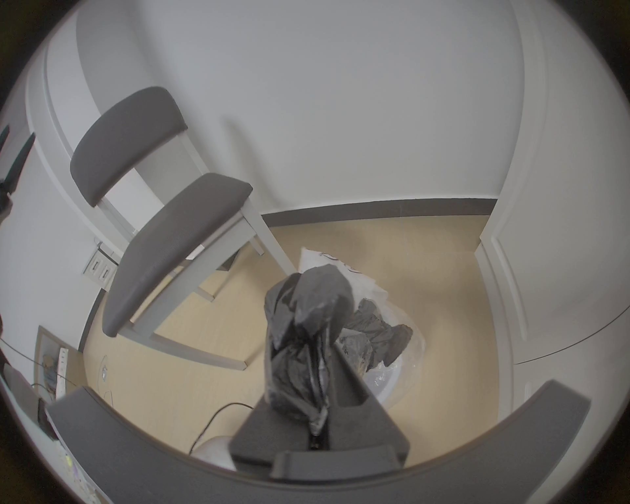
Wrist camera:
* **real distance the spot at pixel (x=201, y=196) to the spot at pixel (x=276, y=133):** 38.6 cm.
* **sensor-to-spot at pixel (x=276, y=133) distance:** 50.8 cm.
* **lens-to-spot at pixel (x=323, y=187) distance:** 66.2 cm.
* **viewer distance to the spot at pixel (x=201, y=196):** 28.9 cm.
